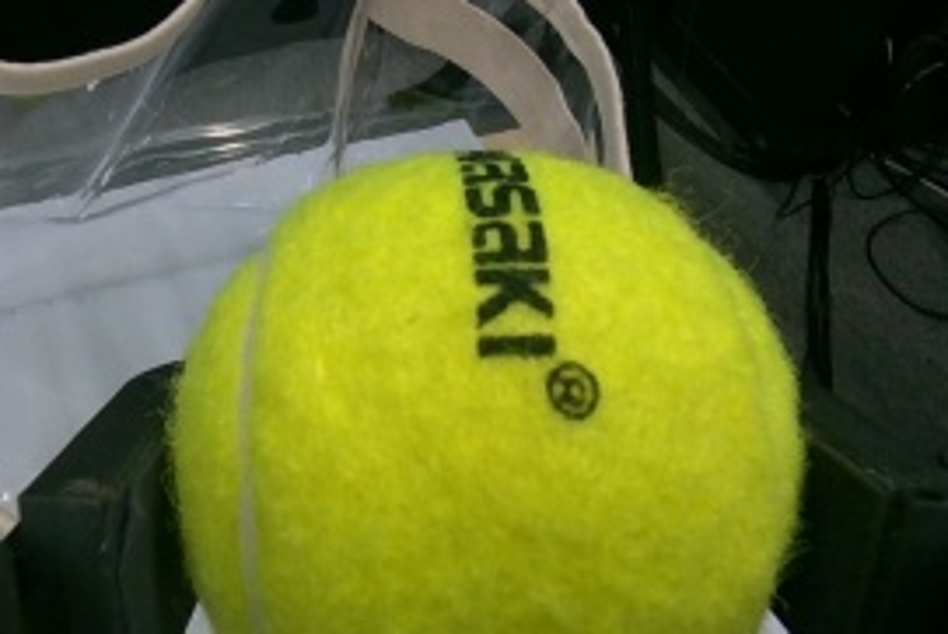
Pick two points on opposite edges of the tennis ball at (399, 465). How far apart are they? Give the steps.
Physical size ≈ 5.8 cm
Edges: (176, 465), (799, 465)
Size in the image = 799 − 176 = 623 px
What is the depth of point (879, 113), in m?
1.540
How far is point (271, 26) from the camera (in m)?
0.304
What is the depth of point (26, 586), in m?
0.070
